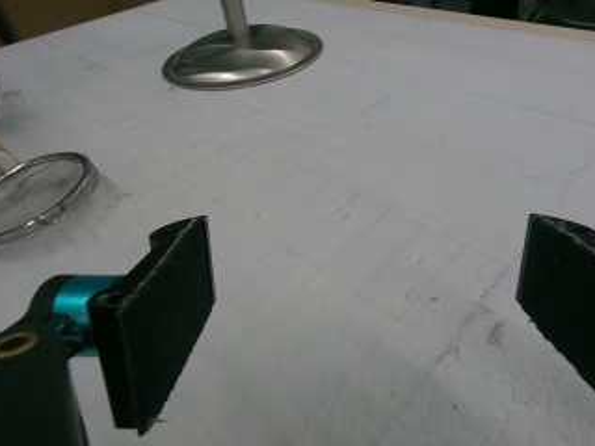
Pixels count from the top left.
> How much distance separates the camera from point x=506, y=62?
About 29.9 centimeters
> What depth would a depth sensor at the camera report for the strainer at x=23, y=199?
About 24.6 centimeters
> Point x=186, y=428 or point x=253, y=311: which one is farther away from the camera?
Point x=253, y=311
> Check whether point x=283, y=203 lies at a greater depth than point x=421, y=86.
Nope
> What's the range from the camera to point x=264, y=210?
About 20.8 centimeters
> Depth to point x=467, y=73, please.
About 29.4 centimeters
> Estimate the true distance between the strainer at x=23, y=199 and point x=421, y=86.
About 26.8 centimeters
